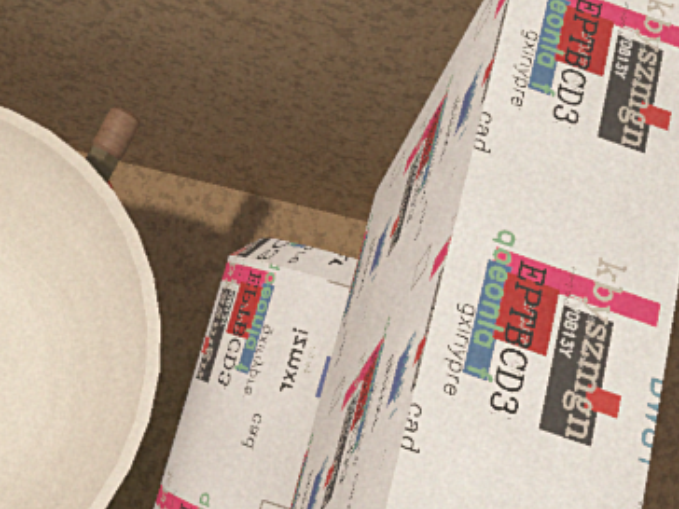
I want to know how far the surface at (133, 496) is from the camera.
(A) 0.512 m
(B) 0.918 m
(A) 0.512 m
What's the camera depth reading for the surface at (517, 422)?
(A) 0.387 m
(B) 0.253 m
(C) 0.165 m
(B) 0.253 m
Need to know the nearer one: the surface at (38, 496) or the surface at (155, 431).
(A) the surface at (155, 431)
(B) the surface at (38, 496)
(B) the surface at (38, 496)
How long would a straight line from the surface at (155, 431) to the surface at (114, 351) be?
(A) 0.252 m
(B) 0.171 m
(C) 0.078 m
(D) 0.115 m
(D) 0.115 m
